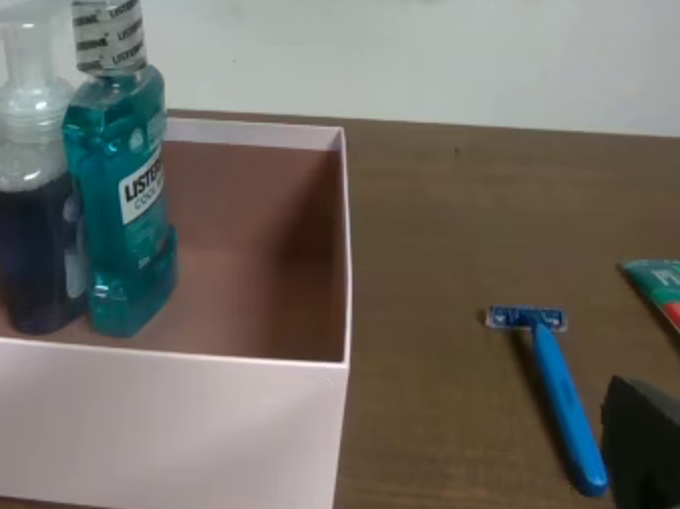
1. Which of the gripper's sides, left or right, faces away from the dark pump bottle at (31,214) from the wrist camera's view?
right
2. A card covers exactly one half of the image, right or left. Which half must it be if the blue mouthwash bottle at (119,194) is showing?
right
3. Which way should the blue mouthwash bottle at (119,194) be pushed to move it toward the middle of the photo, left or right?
right
